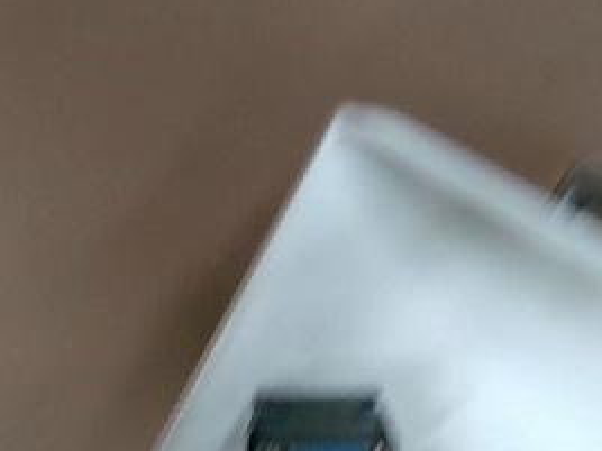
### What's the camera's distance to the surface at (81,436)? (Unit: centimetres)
39.1

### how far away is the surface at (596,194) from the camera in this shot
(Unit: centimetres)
36.1

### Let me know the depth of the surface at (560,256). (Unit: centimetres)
24.2

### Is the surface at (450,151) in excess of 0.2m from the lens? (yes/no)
yes

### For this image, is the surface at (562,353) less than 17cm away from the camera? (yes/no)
no

